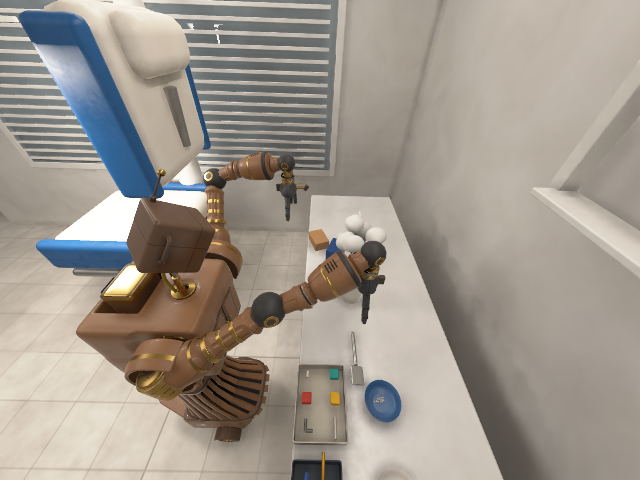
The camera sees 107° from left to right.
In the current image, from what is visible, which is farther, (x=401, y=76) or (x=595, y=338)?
(x=401, y=76)

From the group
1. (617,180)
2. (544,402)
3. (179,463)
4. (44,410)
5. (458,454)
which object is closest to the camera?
(617,180)

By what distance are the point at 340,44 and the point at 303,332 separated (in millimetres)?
2007

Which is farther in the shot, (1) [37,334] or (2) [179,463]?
(1) [37,334]

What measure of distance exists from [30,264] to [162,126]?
2.74 meters

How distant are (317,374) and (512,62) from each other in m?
1.54

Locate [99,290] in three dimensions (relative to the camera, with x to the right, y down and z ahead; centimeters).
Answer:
(-209.6, 48.0, 225.5)

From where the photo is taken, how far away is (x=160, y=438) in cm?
145.6

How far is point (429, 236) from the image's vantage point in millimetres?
1735

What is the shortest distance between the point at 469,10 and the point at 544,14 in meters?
0.64

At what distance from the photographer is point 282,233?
2.97m

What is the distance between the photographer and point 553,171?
82.9 centimetres

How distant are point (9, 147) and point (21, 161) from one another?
0.14 meters

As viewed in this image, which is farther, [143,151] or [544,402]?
[143,151]

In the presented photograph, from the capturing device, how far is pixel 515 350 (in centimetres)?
96.5

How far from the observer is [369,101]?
2.04m

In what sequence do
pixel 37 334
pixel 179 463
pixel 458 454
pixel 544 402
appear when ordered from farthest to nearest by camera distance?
pixel 37 334
pixel 179 463
pixel 544 402
pixel 458 454

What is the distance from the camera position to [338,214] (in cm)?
177.7

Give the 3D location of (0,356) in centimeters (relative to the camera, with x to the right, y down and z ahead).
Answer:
(-240.6, 87.7, 178.7)

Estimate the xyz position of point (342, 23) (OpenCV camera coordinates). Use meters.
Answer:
(0.160, -1.539, 1.687)

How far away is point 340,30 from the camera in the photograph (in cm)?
171.1

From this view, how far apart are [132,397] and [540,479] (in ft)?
7.25

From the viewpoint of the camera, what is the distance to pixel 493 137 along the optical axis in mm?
1121
